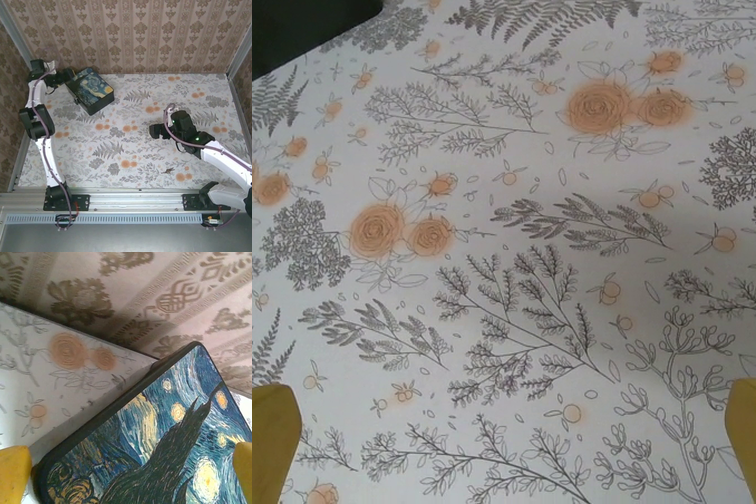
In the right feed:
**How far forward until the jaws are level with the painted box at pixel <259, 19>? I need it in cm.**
33.1 cm

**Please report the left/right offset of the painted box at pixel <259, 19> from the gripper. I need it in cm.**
20.4 cm left

